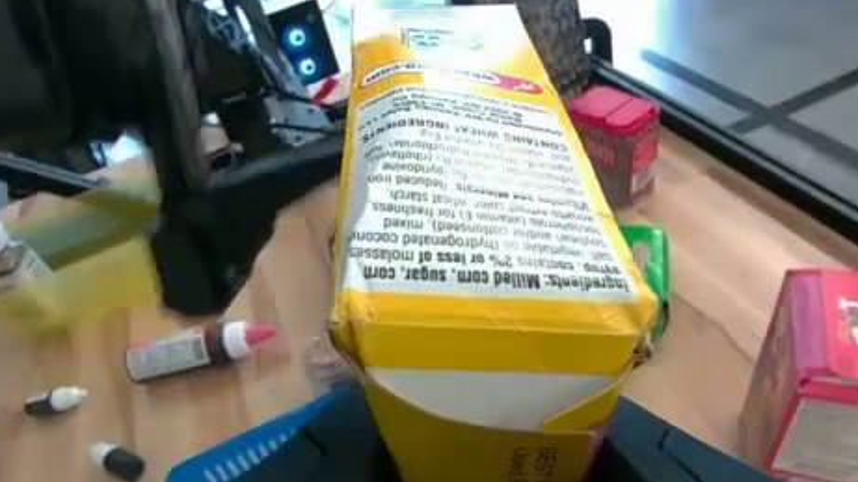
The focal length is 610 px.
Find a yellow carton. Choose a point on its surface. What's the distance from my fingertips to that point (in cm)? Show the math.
Where the fingertips would meet: at (481, 383), depth ≈ 10.9 cm
Yellow carton: at (492, 315), depth ≈ 6.0 cm
Forward = object depth − fingertip depth = 6.0 − 10.9 = -4.9 cm
Right of the fingertips ≈ -0.4 cm
Down from the fingertips ≈ -1.5 cm
Distance = √(forward² + right² + down²) = √((-4.9)² + (-0.4)² + (-1.5)²) = 5.1 cm
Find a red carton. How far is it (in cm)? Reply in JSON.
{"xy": [827, 408], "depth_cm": 24.2}
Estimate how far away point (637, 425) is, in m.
0.076
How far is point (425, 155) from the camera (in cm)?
7.9
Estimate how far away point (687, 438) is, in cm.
7.2
